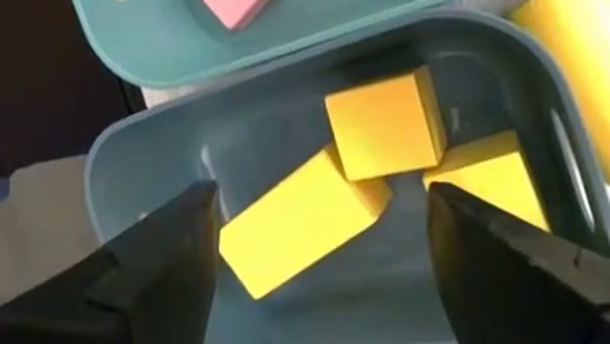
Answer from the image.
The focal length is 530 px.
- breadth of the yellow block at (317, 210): 2.9cm
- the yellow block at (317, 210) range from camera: 18.0cm
